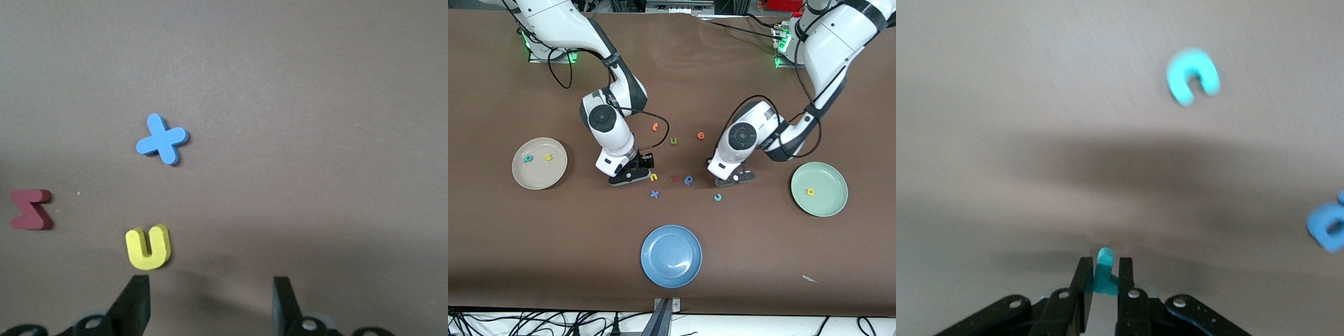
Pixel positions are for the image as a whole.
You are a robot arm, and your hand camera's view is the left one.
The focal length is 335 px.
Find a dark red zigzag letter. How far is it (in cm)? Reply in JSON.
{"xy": [31, 210], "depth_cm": 20.0}
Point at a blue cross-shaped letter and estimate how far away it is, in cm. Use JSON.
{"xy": [162, 139], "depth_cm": 19.0}
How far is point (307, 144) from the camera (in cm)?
19.0
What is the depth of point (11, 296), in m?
0.210
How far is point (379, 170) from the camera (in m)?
0.185
